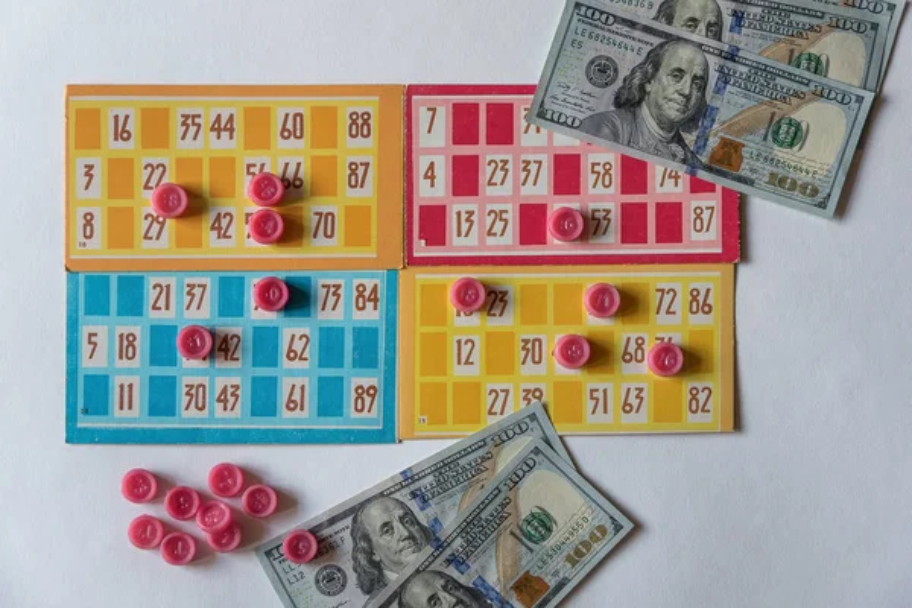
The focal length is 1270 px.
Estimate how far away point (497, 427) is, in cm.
61.5
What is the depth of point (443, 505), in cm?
61.5
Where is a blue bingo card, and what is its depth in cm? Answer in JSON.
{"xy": [243, 362], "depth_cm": 61.5}
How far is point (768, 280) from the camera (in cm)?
62.0
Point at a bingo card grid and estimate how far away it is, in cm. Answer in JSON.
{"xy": [218, 175], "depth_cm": 61.5}
